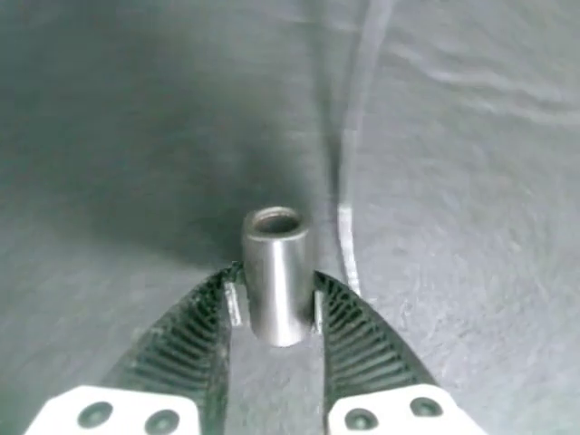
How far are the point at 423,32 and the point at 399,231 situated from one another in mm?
61

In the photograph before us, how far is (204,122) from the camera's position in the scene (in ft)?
0.405

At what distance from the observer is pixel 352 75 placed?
124mm

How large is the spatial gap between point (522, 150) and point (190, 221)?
109 millimetres

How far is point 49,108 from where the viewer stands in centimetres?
11.9

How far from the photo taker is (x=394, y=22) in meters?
0.122

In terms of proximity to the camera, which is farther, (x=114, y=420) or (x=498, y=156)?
(x=498, y=156)

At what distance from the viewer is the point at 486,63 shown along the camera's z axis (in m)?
0.126

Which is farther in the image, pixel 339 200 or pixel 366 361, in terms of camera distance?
pixel 339 200

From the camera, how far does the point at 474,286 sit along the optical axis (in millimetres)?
140

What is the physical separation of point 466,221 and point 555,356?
0.208ft

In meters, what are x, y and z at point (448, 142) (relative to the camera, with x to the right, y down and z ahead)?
(0.047, -0.024, 0.130)

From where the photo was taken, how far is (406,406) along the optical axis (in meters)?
0.075

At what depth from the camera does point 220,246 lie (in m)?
0.132

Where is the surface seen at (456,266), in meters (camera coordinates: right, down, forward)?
(0.053, 0.017, 0.138)

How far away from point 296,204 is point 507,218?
71 millimetres

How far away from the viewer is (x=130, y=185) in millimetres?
126

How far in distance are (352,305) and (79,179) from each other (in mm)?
89

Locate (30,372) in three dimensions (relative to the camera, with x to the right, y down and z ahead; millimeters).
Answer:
(-90, 52, 136)

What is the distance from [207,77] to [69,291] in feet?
0.263
